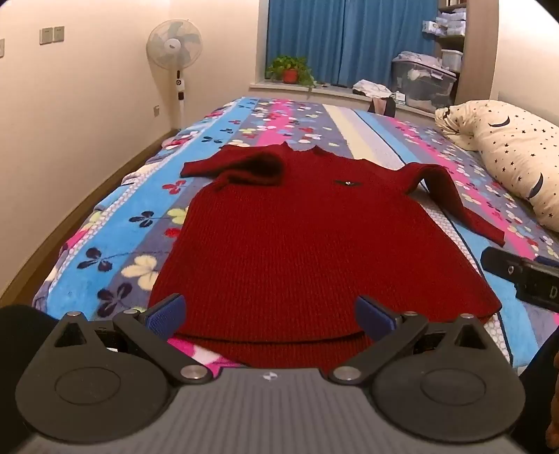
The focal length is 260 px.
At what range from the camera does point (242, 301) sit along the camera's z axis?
32.5 centimetres

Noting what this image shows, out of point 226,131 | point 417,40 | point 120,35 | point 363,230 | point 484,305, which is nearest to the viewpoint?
point 484,305

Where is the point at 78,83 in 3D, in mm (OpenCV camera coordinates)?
(-1079, -832, 958)

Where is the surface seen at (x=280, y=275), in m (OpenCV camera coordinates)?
(0.010, 0.059, 0.364)

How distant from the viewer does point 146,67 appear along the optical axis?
1560 millimetres

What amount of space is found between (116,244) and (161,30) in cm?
194.4

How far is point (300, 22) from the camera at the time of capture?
6.749 feet

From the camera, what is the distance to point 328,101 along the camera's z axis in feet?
6.676

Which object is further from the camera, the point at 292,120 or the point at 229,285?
the point at 292,120

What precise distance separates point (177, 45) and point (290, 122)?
4.233 feet

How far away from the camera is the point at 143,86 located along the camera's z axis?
1.616 meters

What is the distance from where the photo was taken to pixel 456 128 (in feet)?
4.204

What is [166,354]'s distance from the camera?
0.065 meters

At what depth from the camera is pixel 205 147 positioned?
769 millimetres

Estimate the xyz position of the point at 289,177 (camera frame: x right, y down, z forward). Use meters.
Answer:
(0.040, -0.134, 0.608)

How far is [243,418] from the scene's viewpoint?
4.4cm

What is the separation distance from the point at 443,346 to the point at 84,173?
1.695 metres

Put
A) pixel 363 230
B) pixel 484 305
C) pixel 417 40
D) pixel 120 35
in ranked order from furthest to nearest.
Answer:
pixel 417 40 → pixel 120 35 → pixel 363 230 → pixel 484 305

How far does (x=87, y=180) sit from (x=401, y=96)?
2.647 metres

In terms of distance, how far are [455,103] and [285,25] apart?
190.1 cm

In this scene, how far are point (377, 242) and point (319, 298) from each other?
0.567 ft

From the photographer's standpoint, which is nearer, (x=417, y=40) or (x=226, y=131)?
(x=226, y=131)

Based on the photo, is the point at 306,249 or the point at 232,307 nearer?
the point at 232,307
